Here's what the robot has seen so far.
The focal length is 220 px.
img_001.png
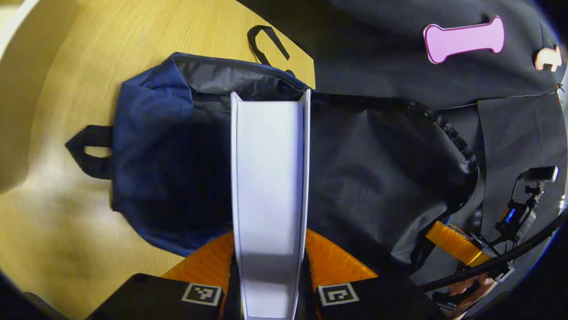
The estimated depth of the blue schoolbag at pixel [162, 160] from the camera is twenty-three centimetres.
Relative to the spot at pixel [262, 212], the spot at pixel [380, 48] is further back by thirty-three centimetres.
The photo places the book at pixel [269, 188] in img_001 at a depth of ten centimetres.
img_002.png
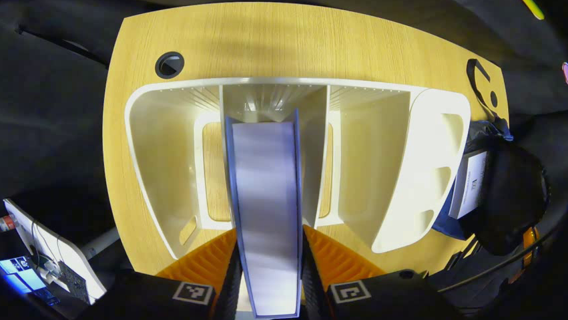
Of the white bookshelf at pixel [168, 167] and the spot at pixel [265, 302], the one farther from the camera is the white bookshelf at pixel [168, 167].
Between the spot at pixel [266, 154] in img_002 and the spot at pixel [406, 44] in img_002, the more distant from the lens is the spot at pixel [406, 44] in img_002.
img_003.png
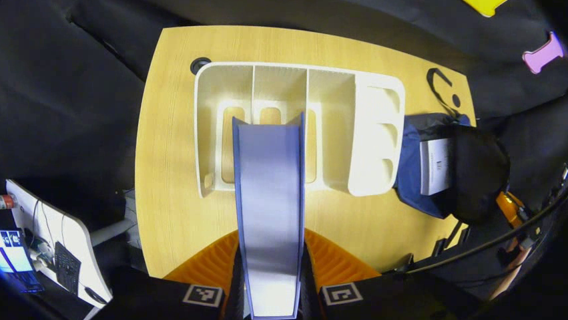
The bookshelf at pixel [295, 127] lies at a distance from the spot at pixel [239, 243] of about nine centimetres.
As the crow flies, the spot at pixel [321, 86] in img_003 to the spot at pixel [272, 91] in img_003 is nine centimetres.
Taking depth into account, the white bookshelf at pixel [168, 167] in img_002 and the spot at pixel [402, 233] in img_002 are thirty centimetres apart.
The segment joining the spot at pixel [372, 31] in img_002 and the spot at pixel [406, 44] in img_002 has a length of nine centimetres.
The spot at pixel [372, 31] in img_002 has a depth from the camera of thirty-one centimetres.
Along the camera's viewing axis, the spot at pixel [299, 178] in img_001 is ten centimetres out.
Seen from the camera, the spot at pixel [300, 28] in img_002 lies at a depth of thirty centimetres.
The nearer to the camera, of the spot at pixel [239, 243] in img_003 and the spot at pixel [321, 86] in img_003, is the spot at pixel [239, 243] in img_003.
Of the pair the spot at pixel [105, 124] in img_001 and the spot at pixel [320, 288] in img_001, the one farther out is the spot at pixel [105, 124] in img_001.
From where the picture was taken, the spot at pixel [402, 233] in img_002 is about twenty-four centimetres away.
